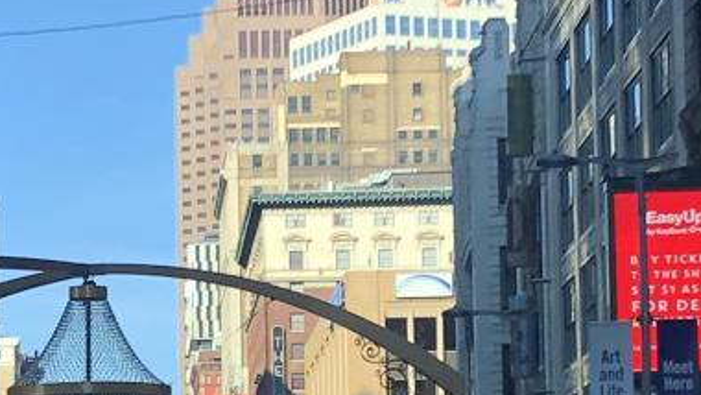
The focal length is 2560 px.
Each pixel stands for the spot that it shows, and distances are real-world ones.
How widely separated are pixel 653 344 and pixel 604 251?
17.1 m

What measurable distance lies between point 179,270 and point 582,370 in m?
24.8

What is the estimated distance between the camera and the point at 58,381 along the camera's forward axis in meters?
60.1

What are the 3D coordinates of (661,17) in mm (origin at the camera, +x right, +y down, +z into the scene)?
(7692, -4456, 63930)

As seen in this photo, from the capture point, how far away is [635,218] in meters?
51.2

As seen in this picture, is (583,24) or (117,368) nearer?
(117,368)

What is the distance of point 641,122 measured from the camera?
67869 millimetres

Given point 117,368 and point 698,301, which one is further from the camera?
point 117,368

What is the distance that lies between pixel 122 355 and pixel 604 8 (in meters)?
22.1

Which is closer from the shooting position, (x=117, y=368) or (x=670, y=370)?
(x=670, y=370)

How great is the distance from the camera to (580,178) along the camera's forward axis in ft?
253

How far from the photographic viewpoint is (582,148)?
78666 millimetres

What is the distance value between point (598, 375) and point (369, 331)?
8028mm

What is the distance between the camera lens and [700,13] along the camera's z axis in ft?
192

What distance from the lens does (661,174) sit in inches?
2064

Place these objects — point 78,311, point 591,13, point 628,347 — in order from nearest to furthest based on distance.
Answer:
1. point 628,347
2. point 78,311
3. point 591,13

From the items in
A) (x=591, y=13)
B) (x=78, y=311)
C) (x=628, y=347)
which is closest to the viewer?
(x=628, y=347)

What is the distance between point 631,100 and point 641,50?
3.23 meters

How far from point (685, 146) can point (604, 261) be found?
11.3m

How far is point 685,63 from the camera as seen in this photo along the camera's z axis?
60086 millimetres

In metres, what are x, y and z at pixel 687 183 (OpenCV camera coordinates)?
(6.40, -0.26, 49.13)

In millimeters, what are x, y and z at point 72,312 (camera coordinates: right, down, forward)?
(-6253, 2599, 57552)

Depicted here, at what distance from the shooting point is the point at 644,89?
66.7 metres
